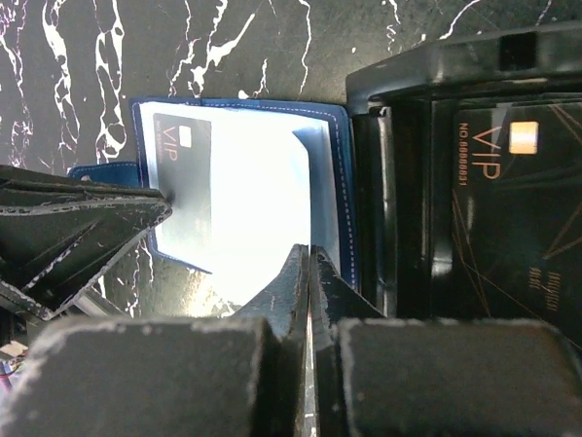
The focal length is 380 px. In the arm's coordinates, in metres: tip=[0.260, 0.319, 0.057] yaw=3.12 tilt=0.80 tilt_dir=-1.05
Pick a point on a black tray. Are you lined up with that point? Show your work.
Black tray: pixel (438, 62)
Where the gripper would land if lowered straight down: (354, 230)
Offset right in the picture ≈ 0.052 m
Offset up in the picture ≈ 0.064 m
Picture right, in the arm's axes = (cos(yaw), sin(yaw)) = (cos(3.12), sin(3.12)) = (-1.000, 0.022)
Picture up, in the arm's axes = (-sin(yaw), cos(yaw)) = (-0.022, -1.000)
Move = offset right · picture right + offset up · picture up = 0.052 · (-1.000, 0.022) + 0.064 · (-0.022, -1.000) = (-0.053, -0.063) m
Target = tip + move = (0.260, 0.319) + (-0.053, -0.063) = (0.207, 0.256) m
Length of the move = √((-0.053)² + (-0.063)²) = 0.082 m
Lined up (within 0.02 m)? 0.082 ≥ 0.02, so no
